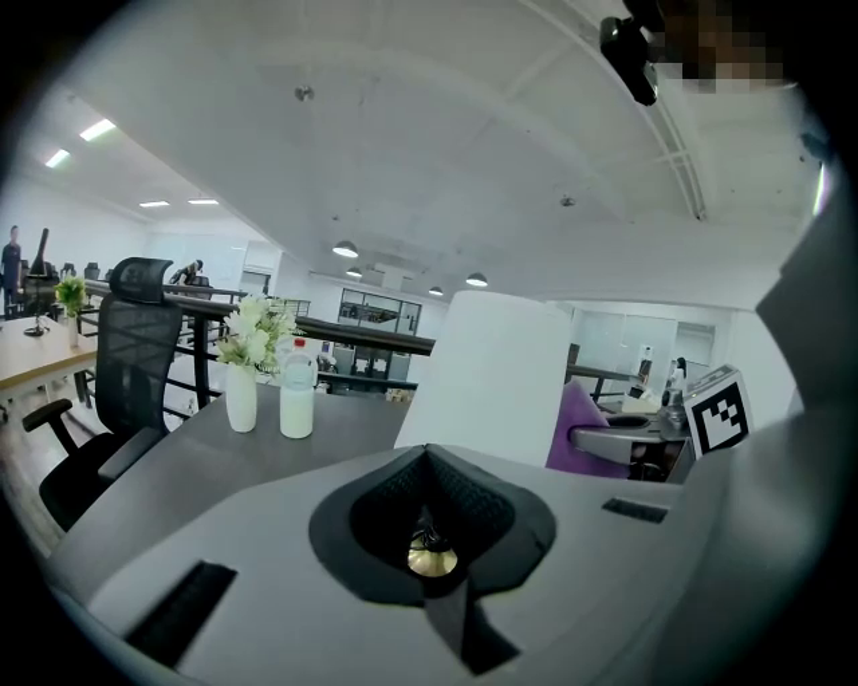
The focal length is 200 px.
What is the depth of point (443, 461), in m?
0.092
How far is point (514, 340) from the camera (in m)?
0.143
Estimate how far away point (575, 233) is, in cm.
304.0
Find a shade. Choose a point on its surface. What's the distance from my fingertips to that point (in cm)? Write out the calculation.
Where the fingertips would meet: at (442, 435), depth ≈ 11.0 cm
Shade: at (491, 370), depth ≈ 14.5 cm
Forward = object depth − fingertip depth = 14.5 − 11.0 = 3.5 cm
Right of the fingertips ≈ 3.8 cm
Down from the fingertips ≈ -3.3 cm
Total distance = √(forward² + right² + down²) = √(3.5² + 3.8² + (-3.3)²) = 6.1 cm
